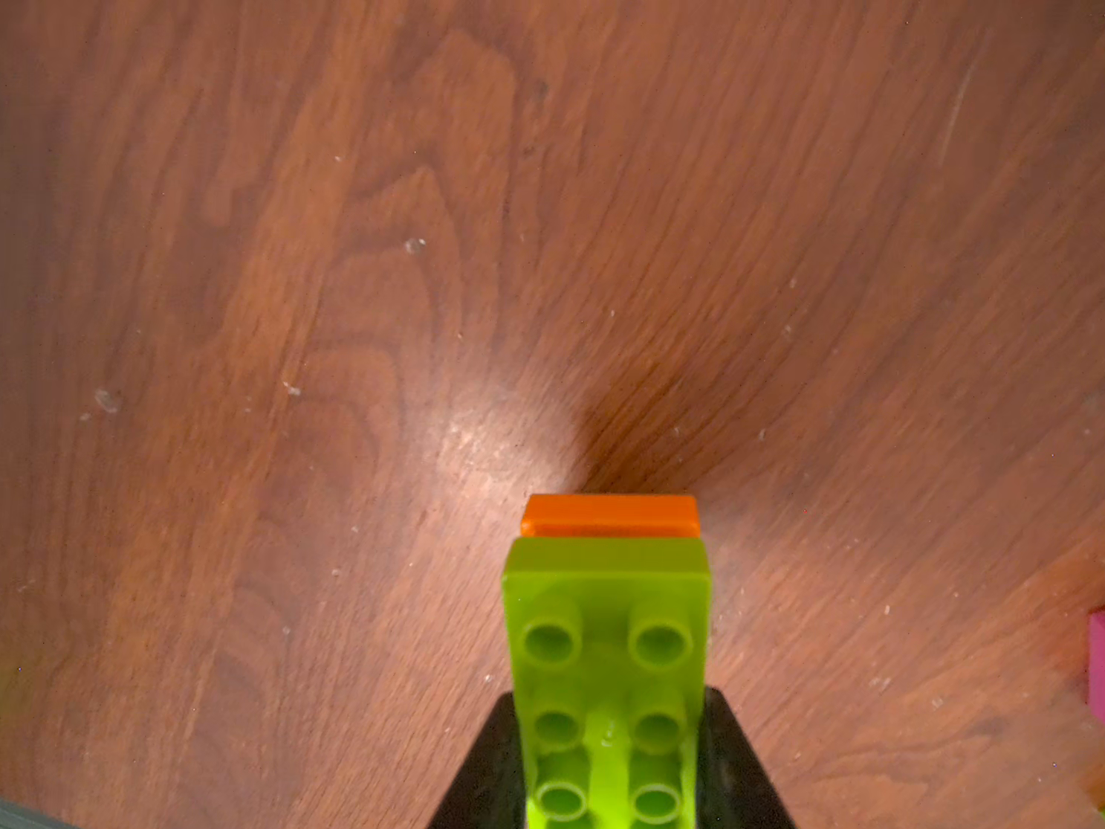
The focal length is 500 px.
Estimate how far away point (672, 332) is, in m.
0.104
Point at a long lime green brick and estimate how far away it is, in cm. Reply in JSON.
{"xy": [608, 602], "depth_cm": 7.6}
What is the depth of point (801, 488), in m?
0.115
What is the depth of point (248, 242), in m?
0.101
